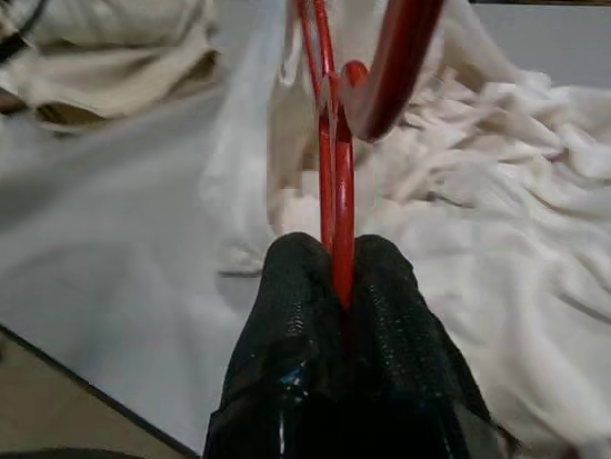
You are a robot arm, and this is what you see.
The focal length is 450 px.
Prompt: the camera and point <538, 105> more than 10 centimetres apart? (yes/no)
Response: Yes.

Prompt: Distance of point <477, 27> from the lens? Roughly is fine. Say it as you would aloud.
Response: Thirty centimetres.

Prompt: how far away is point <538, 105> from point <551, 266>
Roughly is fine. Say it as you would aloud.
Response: Thirteen centimetres.

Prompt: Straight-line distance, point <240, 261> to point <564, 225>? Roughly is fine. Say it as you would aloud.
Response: Seventeen centimetres.

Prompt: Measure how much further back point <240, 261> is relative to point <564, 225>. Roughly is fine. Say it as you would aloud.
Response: Six centimetres.

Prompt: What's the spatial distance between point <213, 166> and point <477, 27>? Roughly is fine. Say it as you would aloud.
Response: Twenty centimetres.

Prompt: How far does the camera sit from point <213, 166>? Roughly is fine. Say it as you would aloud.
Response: Twenty-five centimetres.

